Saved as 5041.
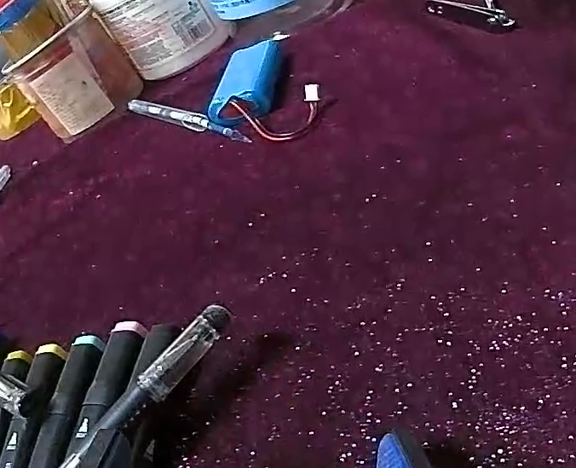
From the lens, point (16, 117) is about 0.50 meters away.
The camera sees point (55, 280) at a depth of 0.26 meters.
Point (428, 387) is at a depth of 0.14 meters.
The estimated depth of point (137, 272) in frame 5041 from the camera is 0.23 meters.
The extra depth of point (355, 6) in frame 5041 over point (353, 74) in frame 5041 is 0.06 meters.
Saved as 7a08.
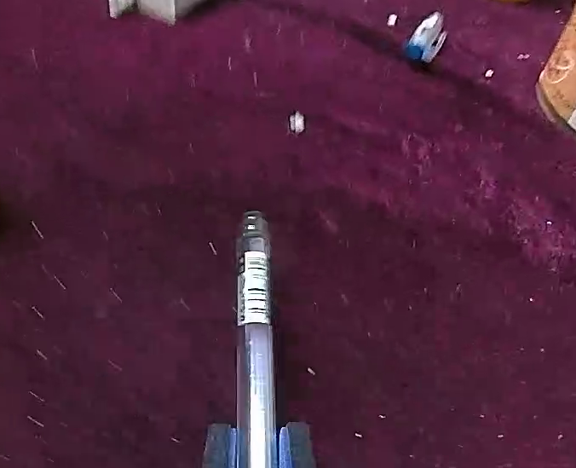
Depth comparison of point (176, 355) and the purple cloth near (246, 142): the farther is the purple cloth near (246, 142).
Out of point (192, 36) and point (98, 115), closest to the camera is point (98, 115).
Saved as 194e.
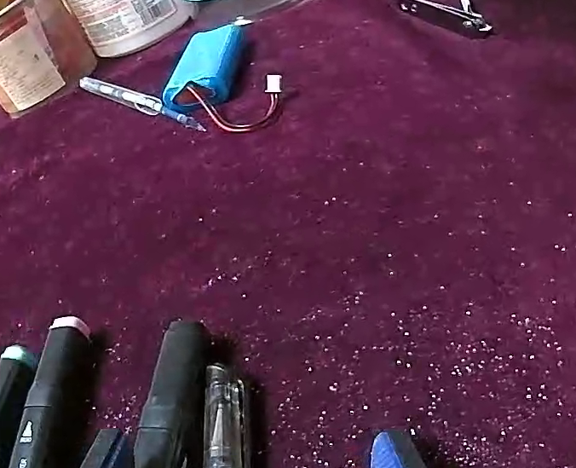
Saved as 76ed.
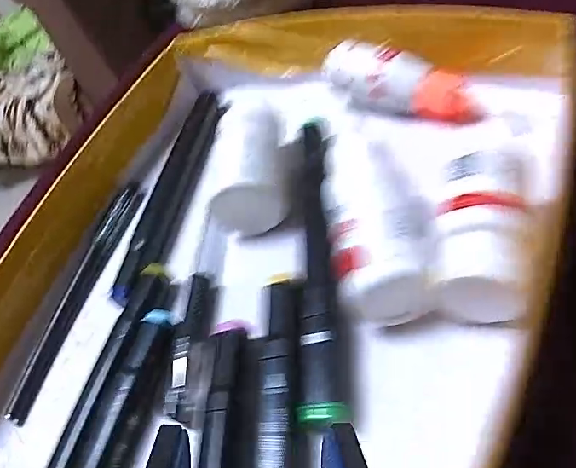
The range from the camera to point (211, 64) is 0.30 meters.
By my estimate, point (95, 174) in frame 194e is 0.26 meters from the camera.
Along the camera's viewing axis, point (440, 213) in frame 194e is 0.17 meters out.
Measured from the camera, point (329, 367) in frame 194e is 0.15 meters away.
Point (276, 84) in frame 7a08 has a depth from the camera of 0.24 meters.
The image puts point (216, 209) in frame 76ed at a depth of 0.22 meters.
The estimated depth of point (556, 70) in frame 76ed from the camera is 0.20 meters.
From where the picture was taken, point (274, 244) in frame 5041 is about 0.21 meters away.
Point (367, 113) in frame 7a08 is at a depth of 0.23 meters.
